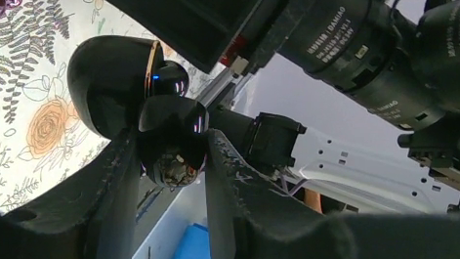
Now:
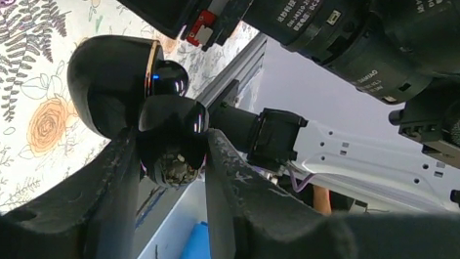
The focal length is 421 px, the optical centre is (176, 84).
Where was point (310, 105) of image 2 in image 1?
[304, 109]
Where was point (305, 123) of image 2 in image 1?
[303, 130]
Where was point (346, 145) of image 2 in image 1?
[345, 154]
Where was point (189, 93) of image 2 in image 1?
[189, 94]
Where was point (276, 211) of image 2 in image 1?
on the gripper
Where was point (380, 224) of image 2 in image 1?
on the gripper
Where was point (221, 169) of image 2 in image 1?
on the gripper
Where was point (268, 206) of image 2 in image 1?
on the gripper
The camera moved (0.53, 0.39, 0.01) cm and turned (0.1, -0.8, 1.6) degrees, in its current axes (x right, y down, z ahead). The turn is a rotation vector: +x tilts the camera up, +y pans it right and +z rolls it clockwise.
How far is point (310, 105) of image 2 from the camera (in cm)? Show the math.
In image 1: (304, 109)
Lens distortion: small
With the camera's turn undone = (304, 109) rotated by (-0.1, 0.8, -1.6) degrees = (311, 106)
Disparity in x = 311 - 310 = 1 px, too small to triangulate
Estimated depth ≈ 92.9 cm
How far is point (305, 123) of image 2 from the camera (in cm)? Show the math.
In image 1: (303, 130)
Lens distortion: small
With the camera's turn undone = (303, 130) rotated by (-0.1, 0.8, -1.6) degrees = (311, 127)
Disparity in x = 311 - 305 = 6 px, too small to triangulate
Estimated depth ≈ 57.9 cm
